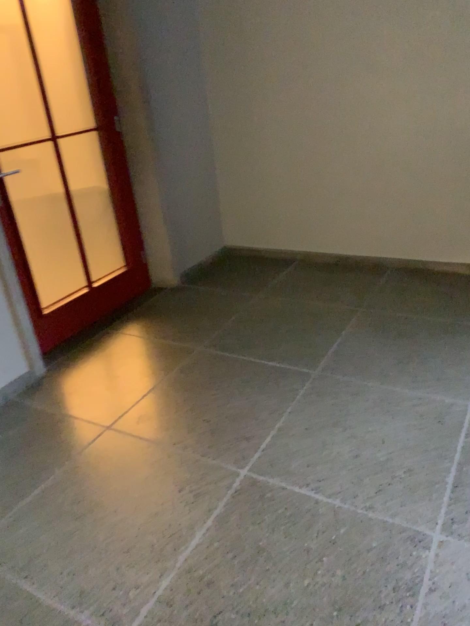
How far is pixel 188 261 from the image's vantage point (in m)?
3.84

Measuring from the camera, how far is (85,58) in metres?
2.94

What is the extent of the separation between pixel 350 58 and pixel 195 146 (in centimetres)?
121

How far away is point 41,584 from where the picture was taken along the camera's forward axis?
156cm

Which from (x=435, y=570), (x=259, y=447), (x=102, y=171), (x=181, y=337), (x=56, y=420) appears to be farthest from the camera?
(x=102, y=171)

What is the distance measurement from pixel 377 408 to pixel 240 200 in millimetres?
2199

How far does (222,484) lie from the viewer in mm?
1861

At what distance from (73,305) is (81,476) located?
1361 millimetres

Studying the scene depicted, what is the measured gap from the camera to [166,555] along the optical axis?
5.29 ft

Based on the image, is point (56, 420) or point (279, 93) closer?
point (56, 420)

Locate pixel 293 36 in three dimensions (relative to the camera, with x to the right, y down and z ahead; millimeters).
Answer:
(375, -1692, 3238)

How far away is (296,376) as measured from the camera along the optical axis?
2.46 meters

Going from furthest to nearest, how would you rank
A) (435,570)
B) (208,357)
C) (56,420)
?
(208,357), (56,420), (435,570)

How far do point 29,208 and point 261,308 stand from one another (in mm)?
1431

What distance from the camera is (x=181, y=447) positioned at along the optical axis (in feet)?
6.77

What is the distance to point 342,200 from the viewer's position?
3.52m

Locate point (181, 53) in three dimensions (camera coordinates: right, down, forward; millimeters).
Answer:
(-351, -1682, 3438)

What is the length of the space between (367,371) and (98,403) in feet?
4.16

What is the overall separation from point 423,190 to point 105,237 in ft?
6.62

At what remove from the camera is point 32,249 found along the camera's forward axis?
9.06 feet

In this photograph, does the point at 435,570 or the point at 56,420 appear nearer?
the point at 435,570

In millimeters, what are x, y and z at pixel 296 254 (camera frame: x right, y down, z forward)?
(468, -390, 3879)

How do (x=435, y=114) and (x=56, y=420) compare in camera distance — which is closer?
(x=56, y=420)
